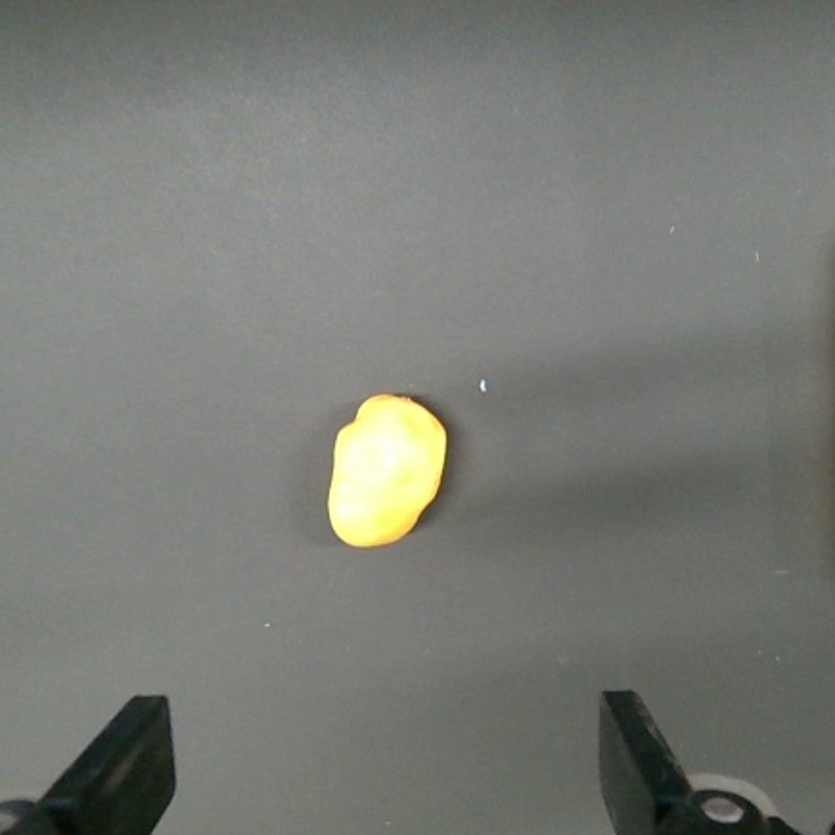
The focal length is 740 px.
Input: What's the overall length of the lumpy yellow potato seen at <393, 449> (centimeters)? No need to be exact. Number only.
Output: 9
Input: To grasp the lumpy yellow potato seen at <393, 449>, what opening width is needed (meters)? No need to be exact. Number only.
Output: 0.06
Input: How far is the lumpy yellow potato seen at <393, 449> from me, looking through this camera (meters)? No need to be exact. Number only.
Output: 0.43
